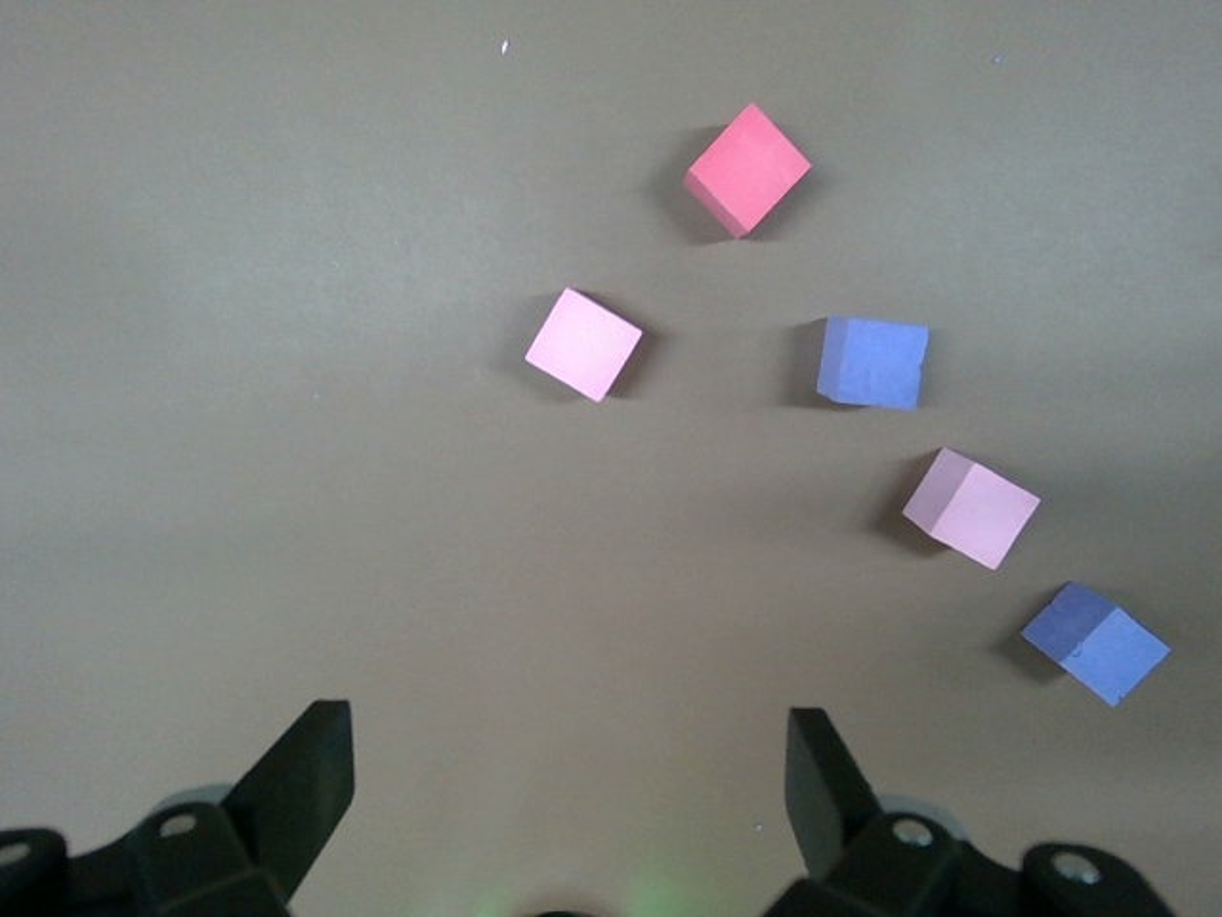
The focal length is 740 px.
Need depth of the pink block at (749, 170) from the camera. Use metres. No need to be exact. 0.50 m
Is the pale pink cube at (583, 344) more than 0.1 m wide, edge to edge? no
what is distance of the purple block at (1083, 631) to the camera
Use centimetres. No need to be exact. 57 cm
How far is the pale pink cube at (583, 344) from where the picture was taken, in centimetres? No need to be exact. 53 cm
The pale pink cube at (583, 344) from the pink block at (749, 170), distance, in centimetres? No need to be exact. 16 cm
